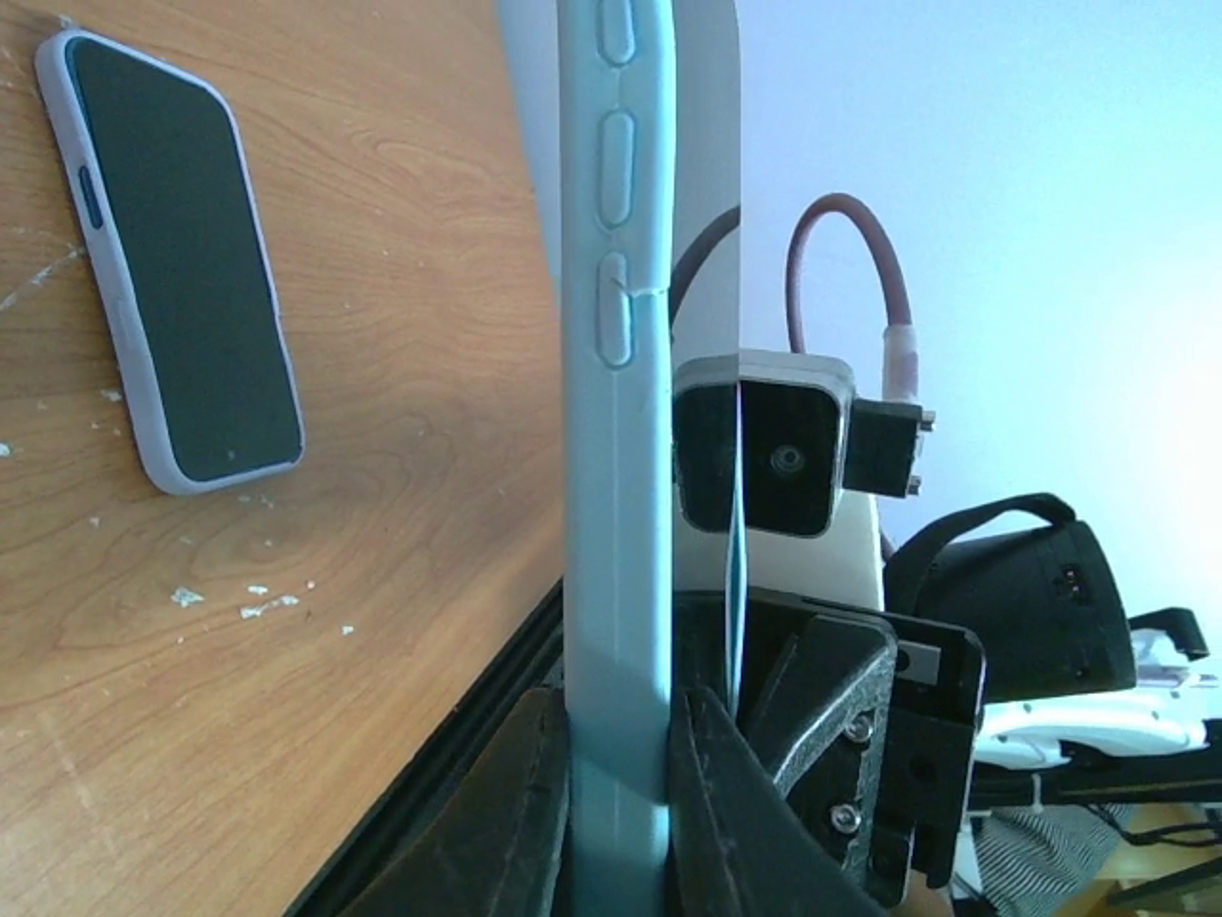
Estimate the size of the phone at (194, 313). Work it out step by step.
True span ≈ 15.2 cm
Edges: (122, 44), (239, 481)
Apparent span = √((239 - 122)² + (481 - 44)²) = 452 px
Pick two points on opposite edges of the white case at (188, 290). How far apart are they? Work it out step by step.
True span ≈ 15.2 cm
Edges: (122, 44), (240, 481)
Apparent span = √((240 - 122)² + (481 - 44)²) = 453 px
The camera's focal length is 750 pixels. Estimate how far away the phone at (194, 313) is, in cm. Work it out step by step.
Depth = focal length · true span / apparent span = 750 · 15.2 / 452 = 25.2 cm
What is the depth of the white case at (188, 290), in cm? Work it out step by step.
Depth = focal length · true span / apparent span = 750 · 15.2 / 453 = 25.2 cm
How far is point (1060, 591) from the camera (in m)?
0.233
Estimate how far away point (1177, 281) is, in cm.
63.4
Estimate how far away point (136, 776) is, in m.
0.227
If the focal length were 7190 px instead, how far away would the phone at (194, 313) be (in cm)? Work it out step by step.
Depth = focal length · true span / apparent span = 7190 · 15.2 / 452 = 241.8 cm
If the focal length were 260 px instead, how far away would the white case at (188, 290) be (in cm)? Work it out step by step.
Depth = focal length · true span / apparent span = 260 · 15.2 / 453 = 8.7 cm
